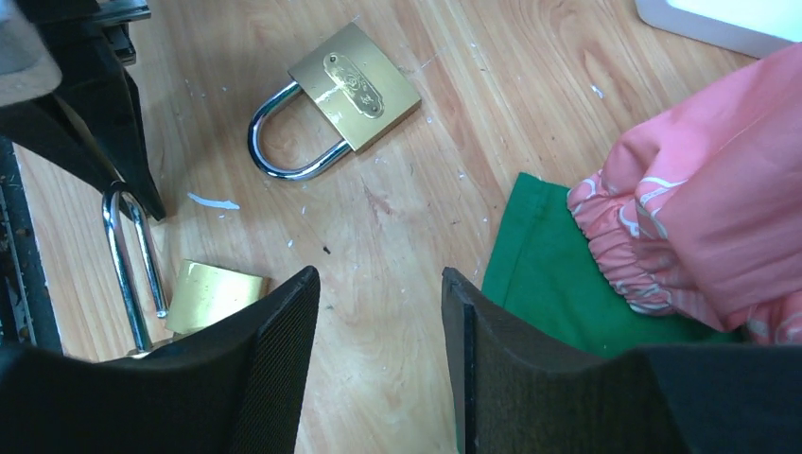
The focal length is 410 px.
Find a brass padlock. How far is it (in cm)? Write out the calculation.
Location: (346, 75)
Edges: (256, 165), (389, 60)
Size in the image = sqrt((389 - 256)^2 + (165 - 60)^2) = 169 px
True size ≈ 9.8 cm
Depth = focal length * true size / size in the image = 410 * 9.8 / 169 = 23.8 cm
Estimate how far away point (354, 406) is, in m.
0.222
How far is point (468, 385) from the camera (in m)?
0.091
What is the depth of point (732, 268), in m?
0.136
